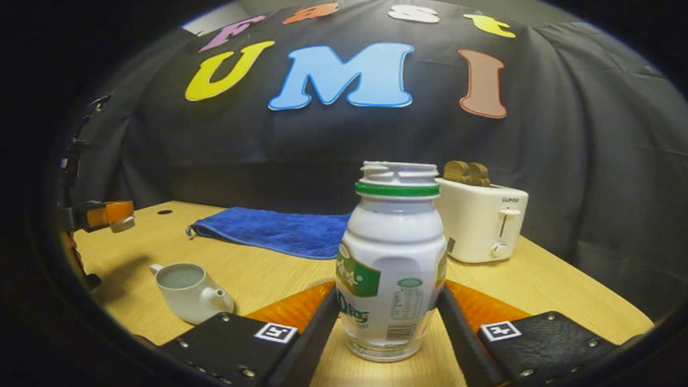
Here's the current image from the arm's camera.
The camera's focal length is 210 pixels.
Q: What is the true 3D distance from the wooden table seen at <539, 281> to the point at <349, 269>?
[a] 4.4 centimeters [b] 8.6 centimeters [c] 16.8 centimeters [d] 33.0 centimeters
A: [d]
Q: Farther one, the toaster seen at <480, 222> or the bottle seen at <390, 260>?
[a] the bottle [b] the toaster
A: [b]
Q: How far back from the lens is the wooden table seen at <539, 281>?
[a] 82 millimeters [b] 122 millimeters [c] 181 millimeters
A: [c]
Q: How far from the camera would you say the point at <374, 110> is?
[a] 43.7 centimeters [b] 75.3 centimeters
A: [a]
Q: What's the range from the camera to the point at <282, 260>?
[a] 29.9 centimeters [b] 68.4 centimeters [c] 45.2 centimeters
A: [a]
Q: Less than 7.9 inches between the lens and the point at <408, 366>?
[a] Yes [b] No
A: [a]
